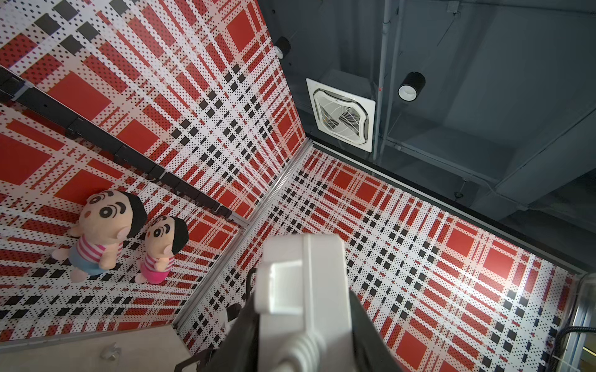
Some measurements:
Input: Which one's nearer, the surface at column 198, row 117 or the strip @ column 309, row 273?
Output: The strip @ column 309, row 273.
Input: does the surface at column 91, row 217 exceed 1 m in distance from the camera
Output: No.
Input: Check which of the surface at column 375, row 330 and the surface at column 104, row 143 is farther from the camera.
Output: The surface at column 104, row 143.
